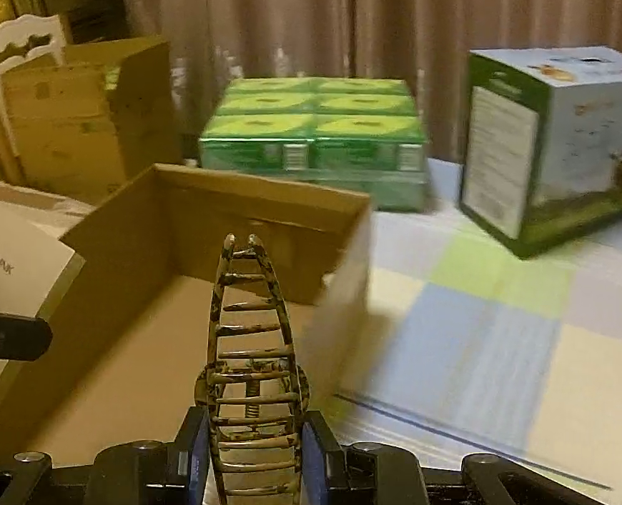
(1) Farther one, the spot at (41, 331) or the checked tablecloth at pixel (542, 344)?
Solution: the checked tablecloth at pixel (542, 344)
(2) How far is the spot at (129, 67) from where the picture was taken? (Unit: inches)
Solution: about 45 in
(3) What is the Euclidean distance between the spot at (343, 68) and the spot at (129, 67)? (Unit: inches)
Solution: about 28 in
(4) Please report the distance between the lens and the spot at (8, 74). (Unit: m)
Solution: about 1.20 m
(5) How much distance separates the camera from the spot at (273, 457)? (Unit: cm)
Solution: about 12 cm
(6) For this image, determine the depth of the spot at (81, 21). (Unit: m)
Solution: about 1.68 m
